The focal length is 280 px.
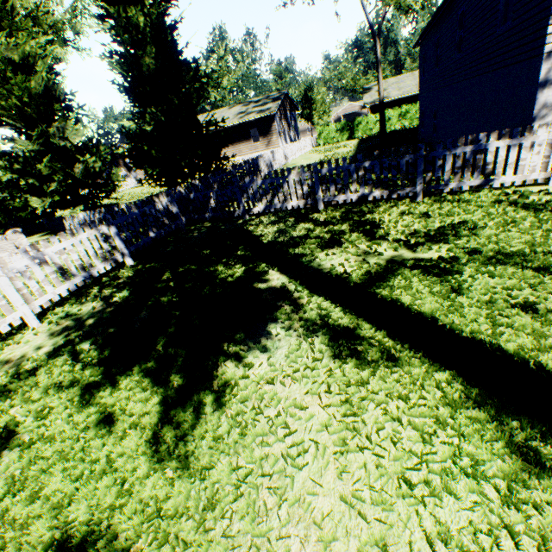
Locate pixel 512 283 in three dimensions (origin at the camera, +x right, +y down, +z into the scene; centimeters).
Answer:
(297, 9, 347)

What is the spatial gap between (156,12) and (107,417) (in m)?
13.8

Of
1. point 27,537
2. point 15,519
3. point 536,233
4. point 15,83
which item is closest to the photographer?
point 27,537

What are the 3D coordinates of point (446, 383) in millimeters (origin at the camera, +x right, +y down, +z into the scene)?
(1541, 971, 2496)

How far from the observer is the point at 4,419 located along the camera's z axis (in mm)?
3303

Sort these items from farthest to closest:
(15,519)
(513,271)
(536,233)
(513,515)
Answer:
(536,233) > (513,271) > (15,519) > (513,515)

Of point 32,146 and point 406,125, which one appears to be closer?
point 32,146

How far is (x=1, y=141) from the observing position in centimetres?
1231

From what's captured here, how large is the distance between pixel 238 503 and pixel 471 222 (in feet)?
19.2

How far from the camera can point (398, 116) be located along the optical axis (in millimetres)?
28172

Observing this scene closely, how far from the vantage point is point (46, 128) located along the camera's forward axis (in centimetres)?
1345

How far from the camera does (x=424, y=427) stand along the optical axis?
2.15 meters

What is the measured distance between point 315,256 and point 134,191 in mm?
37489

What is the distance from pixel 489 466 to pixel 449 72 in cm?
1763

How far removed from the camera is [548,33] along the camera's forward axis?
6.02 m

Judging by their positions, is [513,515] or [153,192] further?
[153,192]

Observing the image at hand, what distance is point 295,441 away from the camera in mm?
2309

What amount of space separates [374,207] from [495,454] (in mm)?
6442

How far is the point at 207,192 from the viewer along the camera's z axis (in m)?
9.62

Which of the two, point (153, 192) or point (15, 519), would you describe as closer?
point (15, 519)

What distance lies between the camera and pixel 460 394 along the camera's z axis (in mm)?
2332

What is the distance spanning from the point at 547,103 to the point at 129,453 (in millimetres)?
10470

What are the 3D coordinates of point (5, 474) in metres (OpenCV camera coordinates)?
(-2.63, 1.93, 2.68)
